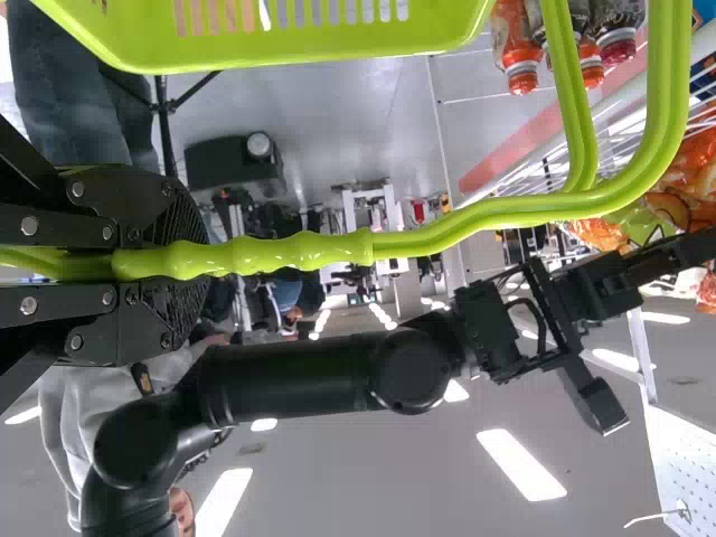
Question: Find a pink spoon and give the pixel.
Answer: no pink spoon in this image

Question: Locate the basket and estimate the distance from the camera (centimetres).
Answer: <301, 48>, 33 centimetres

